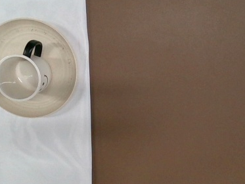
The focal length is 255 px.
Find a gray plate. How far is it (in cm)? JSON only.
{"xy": [61, 93], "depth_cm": 60.3}
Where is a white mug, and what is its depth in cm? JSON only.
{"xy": [21, 77], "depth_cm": 59.8}
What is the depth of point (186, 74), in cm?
60.0
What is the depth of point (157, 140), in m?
0.635
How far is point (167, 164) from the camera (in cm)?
64.7
